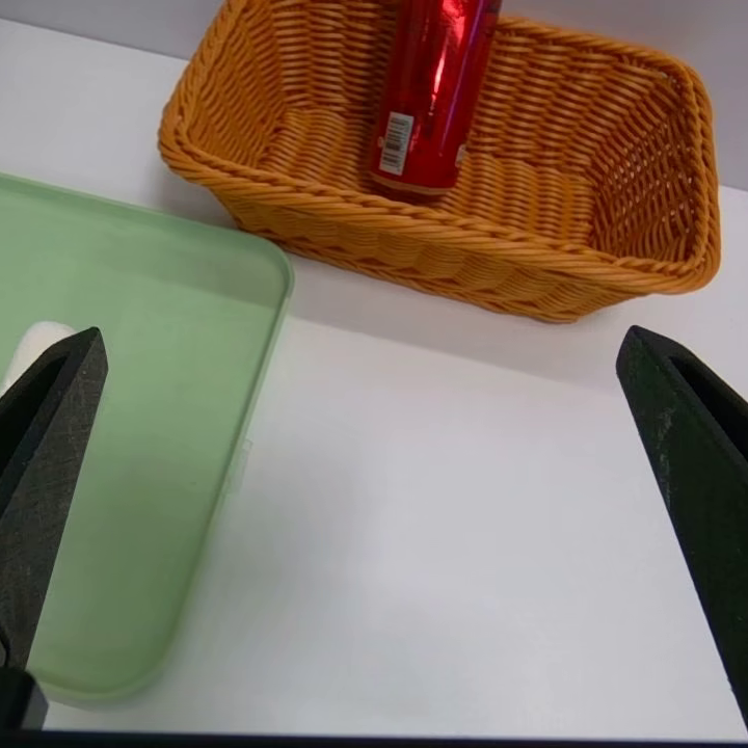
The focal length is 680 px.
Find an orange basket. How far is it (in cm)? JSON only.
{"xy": [575, 221], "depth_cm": 44.5}
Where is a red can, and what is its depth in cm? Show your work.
Location: (432, 162)
Edges: (386, 83), (477, 100)
Span in the image = √((477 − 386)² + (100 − 83)²) = 93 px
Actual span ≈ 5.4 cm
Depth = focal length × actual span / span in the image = 680 × 5.4 / 93 = 39.5 cm
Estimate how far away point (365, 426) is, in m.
0.37
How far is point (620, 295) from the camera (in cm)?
34.5
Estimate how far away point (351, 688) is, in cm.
30.2
